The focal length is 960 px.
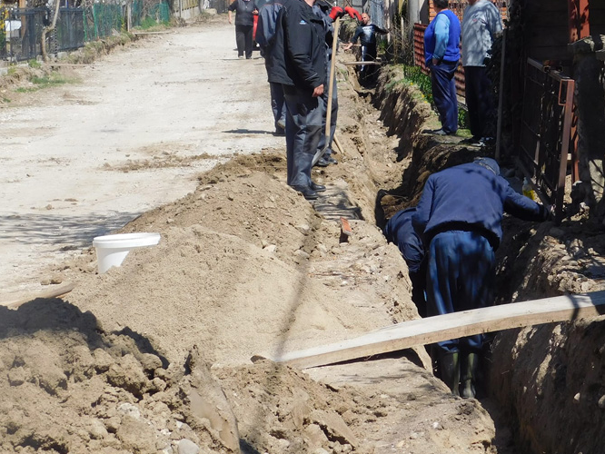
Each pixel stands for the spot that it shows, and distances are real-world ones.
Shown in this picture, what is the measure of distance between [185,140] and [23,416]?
11306 mm

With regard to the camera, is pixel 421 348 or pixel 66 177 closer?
pixel 421 348

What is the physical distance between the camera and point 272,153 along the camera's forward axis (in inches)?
452

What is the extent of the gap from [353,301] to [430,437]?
7.19 feet

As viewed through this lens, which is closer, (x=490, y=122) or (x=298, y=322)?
(x=298, y=322)

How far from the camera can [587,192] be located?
704 cm

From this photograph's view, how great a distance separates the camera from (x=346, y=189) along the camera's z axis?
32.3ft

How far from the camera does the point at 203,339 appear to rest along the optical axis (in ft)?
18.2

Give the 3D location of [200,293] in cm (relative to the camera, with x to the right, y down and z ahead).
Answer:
(-63, 41, 595)

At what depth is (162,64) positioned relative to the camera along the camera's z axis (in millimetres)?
29491

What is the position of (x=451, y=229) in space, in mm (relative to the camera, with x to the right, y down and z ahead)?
(1080, 16, 6953)

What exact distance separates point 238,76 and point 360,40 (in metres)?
3.38

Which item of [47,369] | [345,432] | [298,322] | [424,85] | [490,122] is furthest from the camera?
[424,85]

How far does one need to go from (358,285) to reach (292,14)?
9.22ft

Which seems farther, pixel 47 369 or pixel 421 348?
pixel 421 348

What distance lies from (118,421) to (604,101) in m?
4.88

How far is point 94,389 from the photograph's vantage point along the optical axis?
3664mm

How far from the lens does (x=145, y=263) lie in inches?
243

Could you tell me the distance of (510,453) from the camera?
6.16m

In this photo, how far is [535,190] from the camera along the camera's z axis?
8546 millimetres

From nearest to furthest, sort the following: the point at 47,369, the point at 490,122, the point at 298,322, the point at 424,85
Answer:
the point at 47,369 → the point at 298,322 → the point at 490,122 → the point at 424,85

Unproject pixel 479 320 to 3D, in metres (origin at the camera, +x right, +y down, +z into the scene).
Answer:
(0.95, 0.51, 5.15)

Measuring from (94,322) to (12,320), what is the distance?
1.10ft
